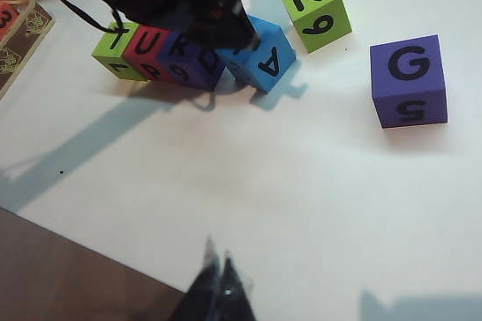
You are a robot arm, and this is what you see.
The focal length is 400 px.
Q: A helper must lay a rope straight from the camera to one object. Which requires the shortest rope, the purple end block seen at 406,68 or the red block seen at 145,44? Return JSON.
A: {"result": "the purple end block"}
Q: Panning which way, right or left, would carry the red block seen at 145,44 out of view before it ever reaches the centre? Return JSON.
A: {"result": "right"}
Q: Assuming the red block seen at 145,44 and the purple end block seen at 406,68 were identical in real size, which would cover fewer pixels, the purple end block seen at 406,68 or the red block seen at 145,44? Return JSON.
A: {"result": "the red block"}
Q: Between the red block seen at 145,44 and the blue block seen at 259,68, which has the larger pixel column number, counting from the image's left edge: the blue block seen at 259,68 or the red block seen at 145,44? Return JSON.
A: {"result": "the blue block"}
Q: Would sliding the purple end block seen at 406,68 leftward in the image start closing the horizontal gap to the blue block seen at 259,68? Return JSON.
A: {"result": "yes"}
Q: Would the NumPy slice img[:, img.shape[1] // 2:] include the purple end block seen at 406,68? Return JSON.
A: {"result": "yes"}
